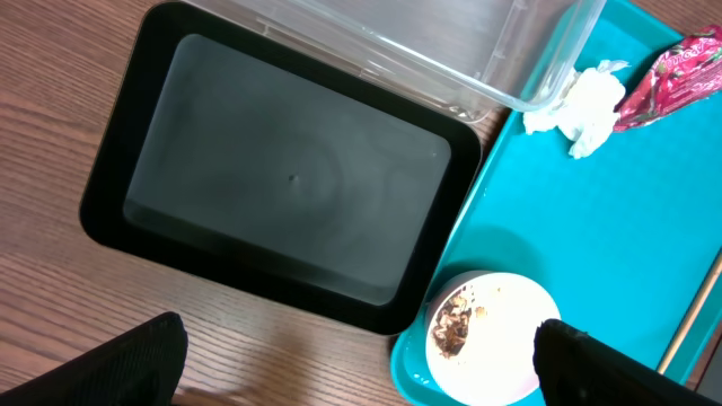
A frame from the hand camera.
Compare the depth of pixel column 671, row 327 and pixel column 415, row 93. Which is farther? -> pixel column 671, row 327
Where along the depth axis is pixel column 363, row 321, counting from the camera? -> 32.4 cm
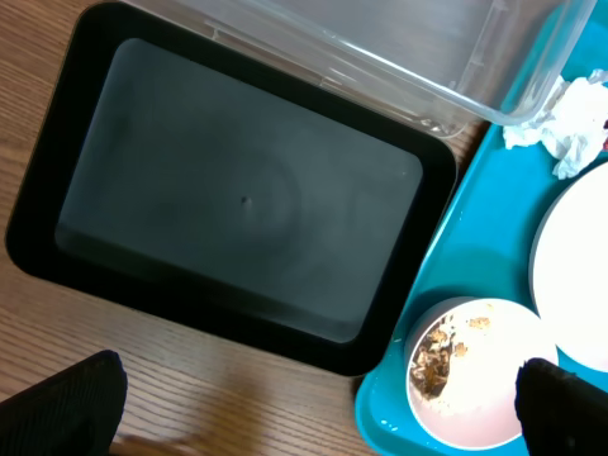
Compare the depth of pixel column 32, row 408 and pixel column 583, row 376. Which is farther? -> pixel column 583, row 376
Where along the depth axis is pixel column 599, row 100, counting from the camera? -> 29.8 cm
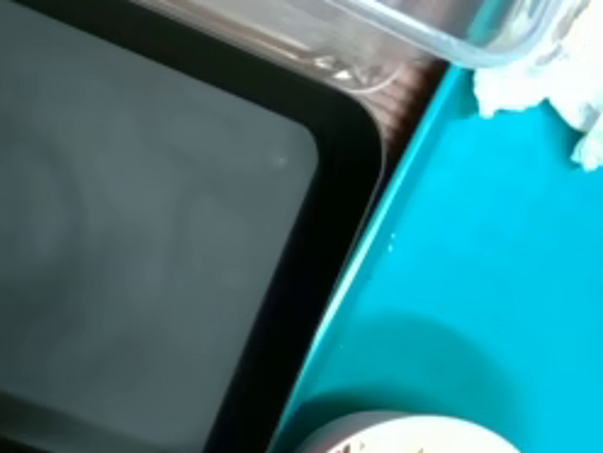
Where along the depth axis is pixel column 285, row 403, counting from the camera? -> 31.7 cm
